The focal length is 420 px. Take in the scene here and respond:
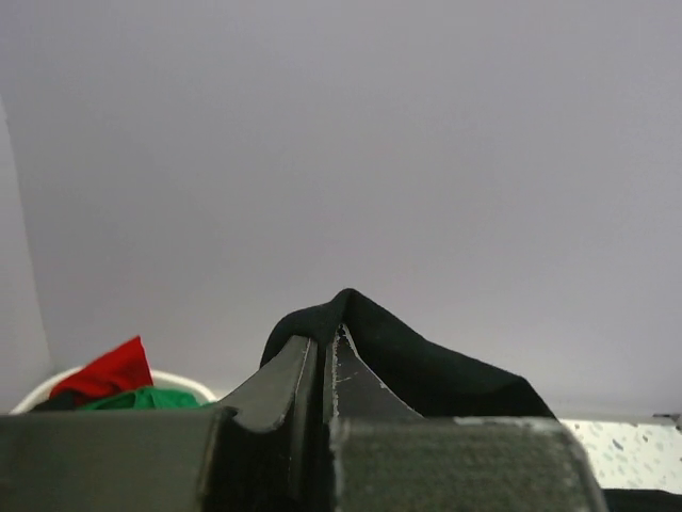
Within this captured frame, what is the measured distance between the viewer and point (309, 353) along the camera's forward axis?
0.350 feet

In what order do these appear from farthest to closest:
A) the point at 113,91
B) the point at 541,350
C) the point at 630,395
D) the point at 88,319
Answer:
the point at 630,395 → the point at 541,350 → the point at 88,319 → the point at 113,91

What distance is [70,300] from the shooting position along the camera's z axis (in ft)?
1.933

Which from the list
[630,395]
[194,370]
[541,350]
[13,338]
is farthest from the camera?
[630,395]

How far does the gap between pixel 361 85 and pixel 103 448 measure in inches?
19.87

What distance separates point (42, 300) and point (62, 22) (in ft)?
1.208

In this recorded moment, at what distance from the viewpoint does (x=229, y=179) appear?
0.524 m

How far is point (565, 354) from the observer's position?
0.739 m

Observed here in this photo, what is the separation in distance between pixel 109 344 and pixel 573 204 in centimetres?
72.2

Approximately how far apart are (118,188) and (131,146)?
5.8cm

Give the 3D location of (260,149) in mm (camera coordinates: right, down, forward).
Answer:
(-107, -134, 509)

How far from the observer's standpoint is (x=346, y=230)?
1.886 feet

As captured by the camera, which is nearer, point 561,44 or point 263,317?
point 561,44

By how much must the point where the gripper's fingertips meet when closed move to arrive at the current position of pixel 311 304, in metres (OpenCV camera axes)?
(-0.047, 0.044, 0.482)

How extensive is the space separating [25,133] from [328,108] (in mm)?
353

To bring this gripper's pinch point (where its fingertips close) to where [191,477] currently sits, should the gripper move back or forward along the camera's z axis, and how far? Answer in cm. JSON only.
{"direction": "back", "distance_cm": 11.8}

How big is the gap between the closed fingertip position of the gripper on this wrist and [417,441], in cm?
11.8

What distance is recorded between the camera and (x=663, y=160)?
22.35 inches

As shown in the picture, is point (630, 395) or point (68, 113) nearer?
point (68, 113)

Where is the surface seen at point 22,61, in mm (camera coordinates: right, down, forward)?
(-349, -213, 442)

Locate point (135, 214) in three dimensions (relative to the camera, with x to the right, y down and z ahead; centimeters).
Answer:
(-27.5, -5.8, 53.5)

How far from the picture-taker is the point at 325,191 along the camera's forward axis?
1.785 feet

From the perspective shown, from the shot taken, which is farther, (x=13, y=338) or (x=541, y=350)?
(x=541, y=350)

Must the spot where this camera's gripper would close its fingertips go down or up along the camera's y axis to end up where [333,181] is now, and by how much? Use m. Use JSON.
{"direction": "up", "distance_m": 0.125}

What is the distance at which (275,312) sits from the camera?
2.072 feet

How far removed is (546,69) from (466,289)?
1.041 ft

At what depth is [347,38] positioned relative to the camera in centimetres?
46.1
